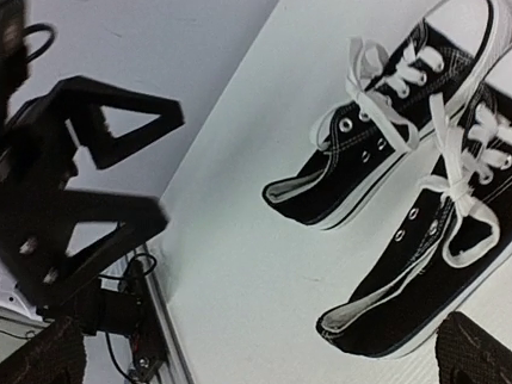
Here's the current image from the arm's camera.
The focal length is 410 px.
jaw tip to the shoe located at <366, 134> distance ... 228 mm
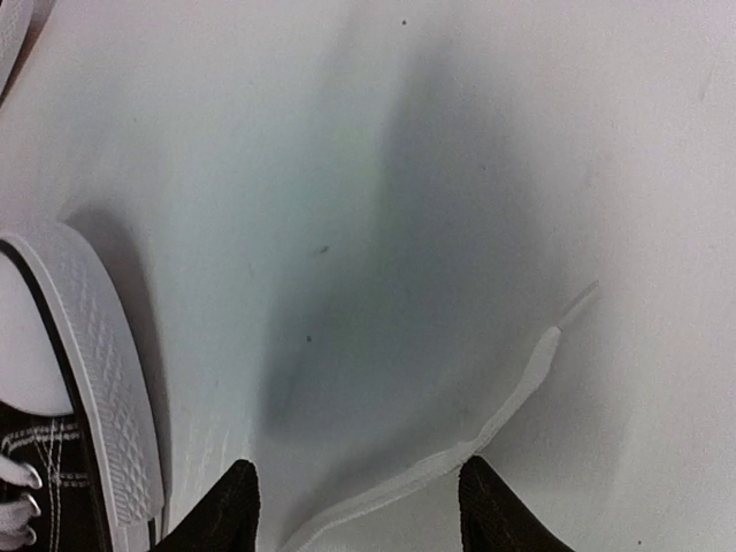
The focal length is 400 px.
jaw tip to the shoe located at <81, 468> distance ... 81 mm
